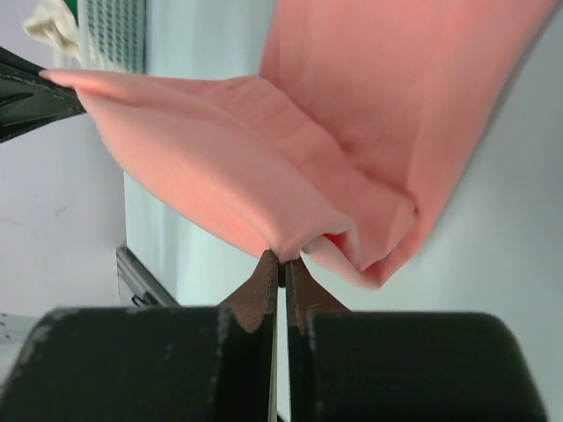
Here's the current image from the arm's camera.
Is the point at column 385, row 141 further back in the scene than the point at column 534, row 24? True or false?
true
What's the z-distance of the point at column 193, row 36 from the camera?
roughly 17.4 inches
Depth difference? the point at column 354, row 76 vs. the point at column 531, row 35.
roughly 3.3 inches
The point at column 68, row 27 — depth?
roughly 24.1 inches
